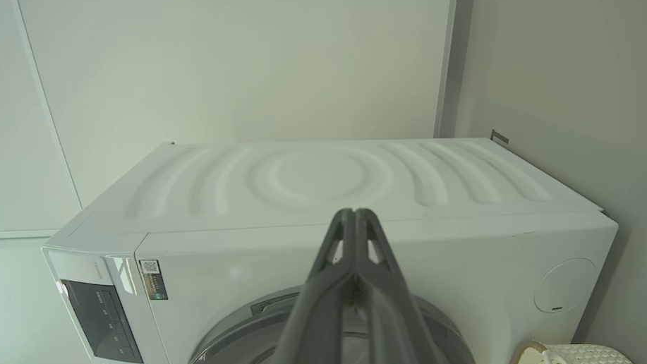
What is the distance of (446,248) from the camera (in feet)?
1.48

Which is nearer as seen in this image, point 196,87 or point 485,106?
point 485,106

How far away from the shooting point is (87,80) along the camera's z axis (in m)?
1.03

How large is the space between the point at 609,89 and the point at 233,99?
90.3 cm

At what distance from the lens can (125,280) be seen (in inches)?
17.29

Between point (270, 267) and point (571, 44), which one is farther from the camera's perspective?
point (571, 44)

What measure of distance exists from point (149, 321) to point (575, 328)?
66.6 centimetres

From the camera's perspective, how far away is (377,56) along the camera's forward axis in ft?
3.48

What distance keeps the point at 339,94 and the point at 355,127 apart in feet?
0.36

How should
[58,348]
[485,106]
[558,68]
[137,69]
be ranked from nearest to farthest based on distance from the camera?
[558,68] → [485,106] → [137,69] → [58,348]

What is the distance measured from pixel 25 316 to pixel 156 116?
2.796ft

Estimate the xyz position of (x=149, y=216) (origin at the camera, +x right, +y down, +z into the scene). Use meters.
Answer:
(-0.257, 0.051, 0.521)

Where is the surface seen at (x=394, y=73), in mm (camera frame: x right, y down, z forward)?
(216, -331, 1076)

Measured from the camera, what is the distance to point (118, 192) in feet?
1.94

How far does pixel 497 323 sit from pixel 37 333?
4.840 feet

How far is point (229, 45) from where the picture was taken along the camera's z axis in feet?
3.36

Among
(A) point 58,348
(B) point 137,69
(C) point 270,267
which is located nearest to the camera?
(C) point 270,267

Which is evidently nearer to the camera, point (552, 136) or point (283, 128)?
point (552, 136)

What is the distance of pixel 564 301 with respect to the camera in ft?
1.67

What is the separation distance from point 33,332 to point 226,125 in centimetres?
101.0

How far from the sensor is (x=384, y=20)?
1.03 m

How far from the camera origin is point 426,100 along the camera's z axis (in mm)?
1103

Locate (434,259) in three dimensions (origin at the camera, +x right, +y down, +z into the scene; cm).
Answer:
(15.2, 10.6, 45.4)
